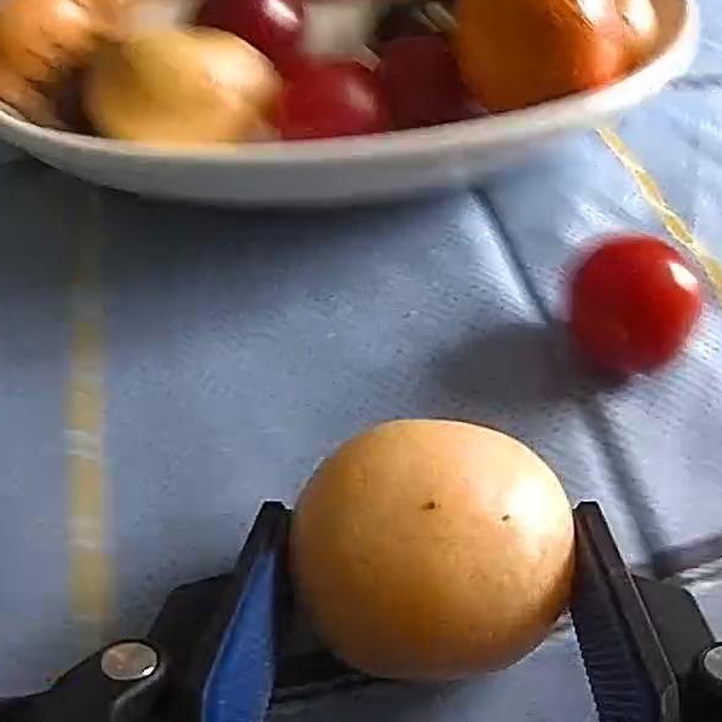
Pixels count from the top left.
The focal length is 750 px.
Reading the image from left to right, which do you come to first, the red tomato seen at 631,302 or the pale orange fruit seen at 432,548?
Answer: the pale orange fruit
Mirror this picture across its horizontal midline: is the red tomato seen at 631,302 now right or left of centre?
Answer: right
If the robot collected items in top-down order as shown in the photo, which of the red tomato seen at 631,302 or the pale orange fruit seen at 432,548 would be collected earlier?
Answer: the red tomato
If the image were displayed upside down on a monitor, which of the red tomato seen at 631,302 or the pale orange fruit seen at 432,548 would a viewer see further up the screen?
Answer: the pale orange fruit
